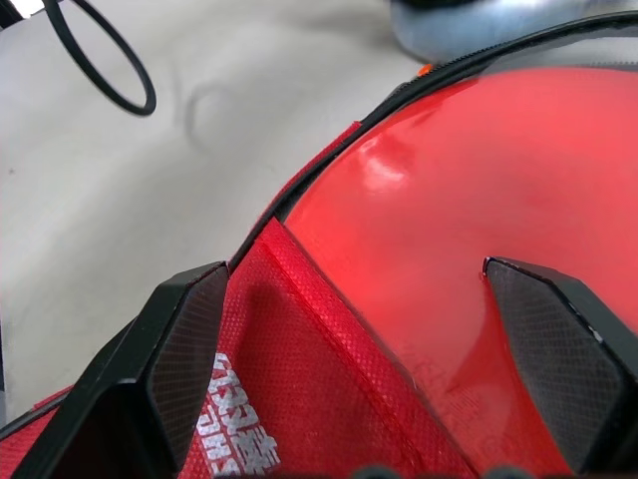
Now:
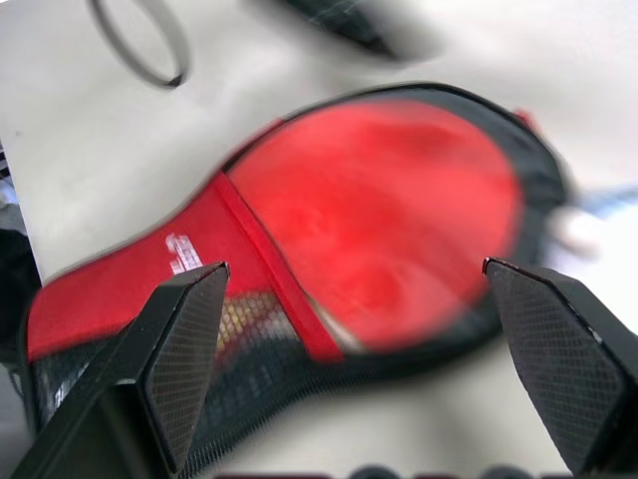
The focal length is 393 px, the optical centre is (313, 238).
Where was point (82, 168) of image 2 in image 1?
[82, 204]
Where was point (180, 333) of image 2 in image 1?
on the gripper
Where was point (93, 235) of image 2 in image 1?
[90, 305]
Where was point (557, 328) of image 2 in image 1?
on the gripper
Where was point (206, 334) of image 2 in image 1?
on the gripper
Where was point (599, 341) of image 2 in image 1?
on the gripper
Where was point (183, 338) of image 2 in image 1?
on the gripper
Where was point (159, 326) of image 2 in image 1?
on the gripper
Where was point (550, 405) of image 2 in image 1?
on the gripper
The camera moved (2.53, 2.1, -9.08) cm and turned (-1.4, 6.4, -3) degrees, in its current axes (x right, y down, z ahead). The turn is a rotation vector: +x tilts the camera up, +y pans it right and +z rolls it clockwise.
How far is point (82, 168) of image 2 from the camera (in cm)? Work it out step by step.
Same point in image 1: (82, 204)
Lens distortion: small
Corrected for the turn = (82, 204) rotated by (1.4, -6.4, 3) degrees = (20, 177)
Shift in x = 20 − 82 = -62 px
Pixels from centre = 20 − 313 = -293 px
Depth = (focal length × move right − pixels from centre × move ahead) / shift = (393 × 2.53 − (-293) × (-9.08)) / (-62) = (994.29 − 2660.44) / (-62) = -1666.15 / (-62) = 26.9 cm
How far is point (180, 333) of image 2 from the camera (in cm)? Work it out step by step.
Same point in image 1: it moves with the camera, so can't triangulate
Estimated depth ≈ 7.0 cm
